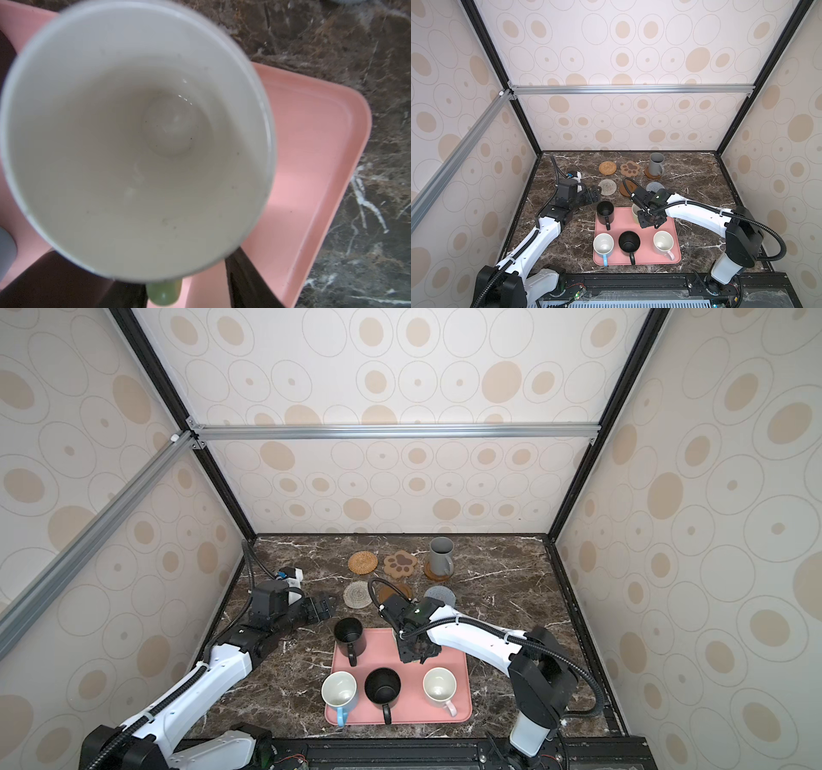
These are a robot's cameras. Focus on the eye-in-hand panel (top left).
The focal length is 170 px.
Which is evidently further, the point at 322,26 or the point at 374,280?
the point at 374,280

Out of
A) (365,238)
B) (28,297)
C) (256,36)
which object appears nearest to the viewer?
(28,297)

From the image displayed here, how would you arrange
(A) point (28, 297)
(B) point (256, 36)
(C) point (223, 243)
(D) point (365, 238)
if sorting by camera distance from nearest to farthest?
(C) point (223, 243) < (A) point (28, 297) < (B) point (256, 36) < (D) point (365, 238)

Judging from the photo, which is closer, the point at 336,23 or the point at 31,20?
the point at 31,20

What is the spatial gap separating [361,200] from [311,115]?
0.350 ft

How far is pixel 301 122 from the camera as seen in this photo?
0.161 metres

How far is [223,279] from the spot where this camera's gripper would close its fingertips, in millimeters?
83

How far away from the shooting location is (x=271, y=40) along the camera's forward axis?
0.146 meters

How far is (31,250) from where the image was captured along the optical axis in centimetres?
16.4

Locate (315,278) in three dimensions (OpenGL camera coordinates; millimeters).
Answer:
(125, -134, -213)

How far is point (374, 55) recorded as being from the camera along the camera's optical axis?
159 mm

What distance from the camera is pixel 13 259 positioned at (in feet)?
0.517

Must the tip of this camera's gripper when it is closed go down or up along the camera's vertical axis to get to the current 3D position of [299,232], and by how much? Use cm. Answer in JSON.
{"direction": "down", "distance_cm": 2.6}

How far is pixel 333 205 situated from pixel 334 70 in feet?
0.373

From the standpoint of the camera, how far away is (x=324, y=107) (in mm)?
158

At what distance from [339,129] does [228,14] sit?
133mm

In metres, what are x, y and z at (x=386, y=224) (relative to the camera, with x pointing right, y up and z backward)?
(0.191, -0.071, -0.204)

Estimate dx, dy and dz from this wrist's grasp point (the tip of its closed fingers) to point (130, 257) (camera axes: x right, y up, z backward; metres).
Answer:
(-0.017, 0.014, 0.033)

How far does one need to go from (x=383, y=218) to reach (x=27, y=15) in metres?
0.364

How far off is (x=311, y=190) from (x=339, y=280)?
0.123 meters

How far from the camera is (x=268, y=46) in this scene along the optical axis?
0.484 feet

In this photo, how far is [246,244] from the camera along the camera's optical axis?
0.614 ft

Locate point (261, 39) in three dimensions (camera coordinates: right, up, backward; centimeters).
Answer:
(4.5, 8.7, -14.5)

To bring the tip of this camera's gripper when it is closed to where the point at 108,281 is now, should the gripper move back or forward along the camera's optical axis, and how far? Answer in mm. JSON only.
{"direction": "forward", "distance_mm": 44}

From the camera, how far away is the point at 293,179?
174 mm

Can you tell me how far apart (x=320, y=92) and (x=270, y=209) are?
107mm

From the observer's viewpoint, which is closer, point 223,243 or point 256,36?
point 223,243
